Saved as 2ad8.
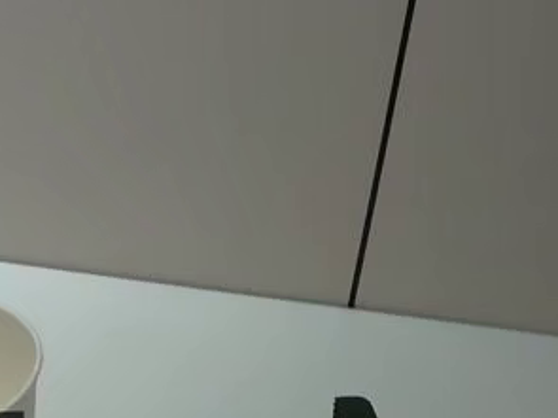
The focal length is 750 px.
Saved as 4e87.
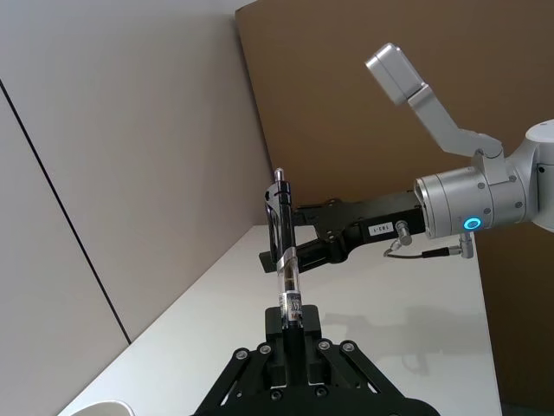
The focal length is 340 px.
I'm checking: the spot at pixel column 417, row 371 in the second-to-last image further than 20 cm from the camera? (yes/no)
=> Yes.
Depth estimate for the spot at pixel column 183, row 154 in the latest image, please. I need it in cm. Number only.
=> 67.9
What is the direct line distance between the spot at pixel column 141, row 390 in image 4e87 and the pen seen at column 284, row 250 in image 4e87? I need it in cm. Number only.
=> 39.9
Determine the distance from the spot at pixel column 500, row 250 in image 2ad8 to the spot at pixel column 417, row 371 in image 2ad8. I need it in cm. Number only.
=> 9.8
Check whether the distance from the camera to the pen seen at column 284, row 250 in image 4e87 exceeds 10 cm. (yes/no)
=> Yes.
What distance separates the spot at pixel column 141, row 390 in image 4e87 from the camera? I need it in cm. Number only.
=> 45.0
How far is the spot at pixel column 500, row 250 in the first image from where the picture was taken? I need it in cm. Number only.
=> 52.2
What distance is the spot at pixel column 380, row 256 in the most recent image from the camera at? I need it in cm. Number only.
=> 64.4
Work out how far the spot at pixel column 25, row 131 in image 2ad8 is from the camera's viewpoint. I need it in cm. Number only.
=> 49.3
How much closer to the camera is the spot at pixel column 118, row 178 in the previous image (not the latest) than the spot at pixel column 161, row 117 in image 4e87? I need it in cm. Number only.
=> 12.4
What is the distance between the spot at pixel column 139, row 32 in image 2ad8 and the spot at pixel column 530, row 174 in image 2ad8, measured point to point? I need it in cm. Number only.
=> 25.9
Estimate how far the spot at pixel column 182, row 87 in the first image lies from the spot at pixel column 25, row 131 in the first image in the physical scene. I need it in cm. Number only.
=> 11.6
